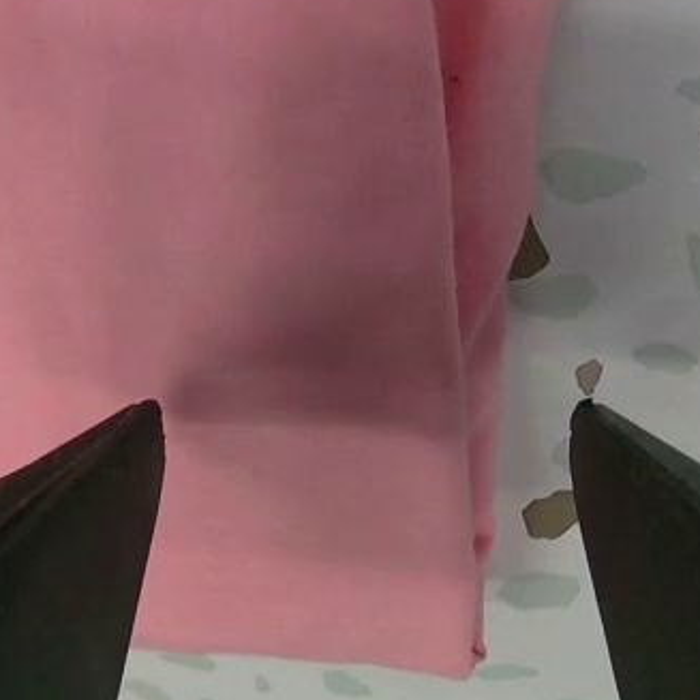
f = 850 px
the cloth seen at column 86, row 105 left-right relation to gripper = left
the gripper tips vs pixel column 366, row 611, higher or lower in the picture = higher
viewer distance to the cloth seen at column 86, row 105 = 12.4cm
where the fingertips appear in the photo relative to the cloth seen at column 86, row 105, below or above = below
